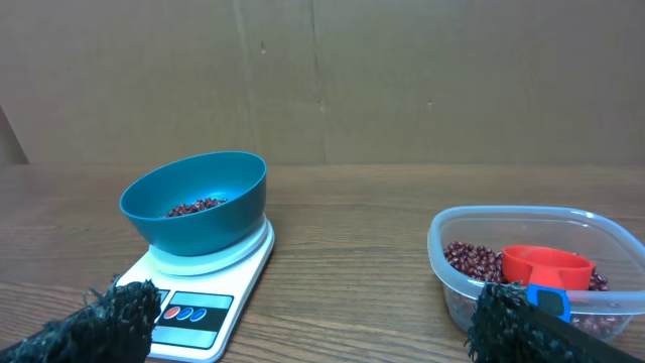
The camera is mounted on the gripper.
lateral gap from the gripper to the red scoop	Right by 18 cm
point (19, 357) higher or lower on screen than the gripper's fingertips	Lower
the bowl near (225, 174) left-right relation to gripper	Left
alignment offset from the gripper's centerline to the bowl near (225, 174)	Left by 14 cm, down by 11 cm
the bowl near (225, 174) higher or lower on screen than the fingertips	Higher
